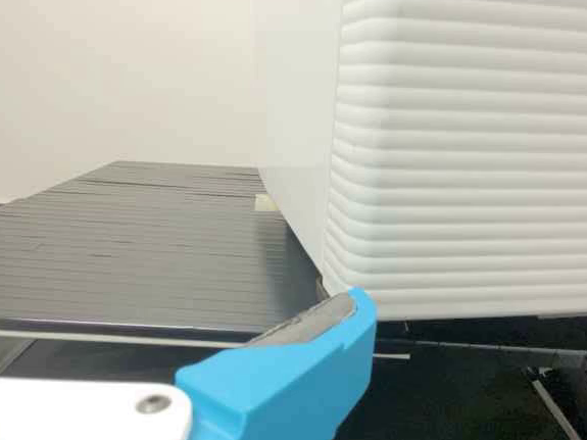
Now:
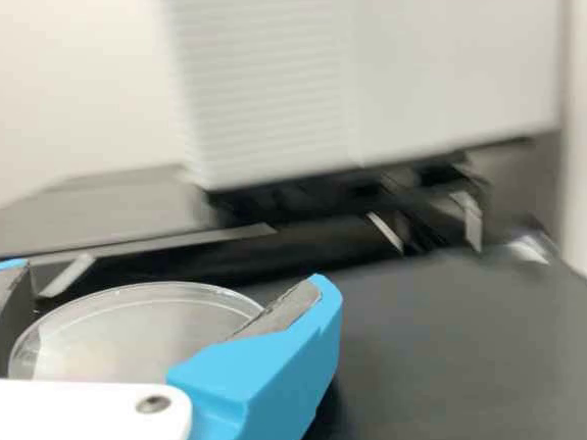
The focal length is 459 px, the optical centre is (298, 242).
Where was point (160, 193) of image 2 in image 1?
[235, 226]
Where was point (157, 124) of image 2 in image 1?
[227, 118]
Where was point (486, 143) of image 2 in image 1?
out of view
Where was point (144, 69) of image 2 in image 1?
[225, 56]
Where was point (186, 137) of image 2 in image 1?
[347, 229]
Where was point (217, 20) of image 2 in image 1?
[461, 57]
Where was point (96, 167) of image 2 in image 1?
[151, 153]
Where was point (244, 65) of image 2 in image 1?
[480, 137]
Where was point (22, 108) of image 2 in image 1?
[84, 74]
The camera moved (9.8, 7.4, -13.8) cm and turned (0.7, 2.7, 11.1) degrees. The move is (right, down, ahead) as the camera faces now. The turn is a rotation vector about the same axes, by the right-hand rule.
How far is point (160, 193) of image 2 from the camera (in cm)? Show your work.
Match in image 1: (235, 226)
Lens distortion: small
Corrected for the turn = (235, 226) rotated by (-0.7, -2.7, -11.1) degrees = (212, 246)
Shift in y = 246 − 193 = 53 px
Pixels from centre = 246 − 242 = 4 px
Depth = (focal length × move down − pixels from centre × move ahead) ÷ shift = (459 × 7.4 − 4 × (-13.8)) ÷ 53 = (3396.6 − (-55.2)) ÷ 53 = 3451.8 ÷ 53 = 65.1 cm
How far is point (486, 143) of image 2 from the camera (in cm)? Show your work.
Match in image 1: out of view, so can't triangulate
Depth by eye ≈ 40.0 cm
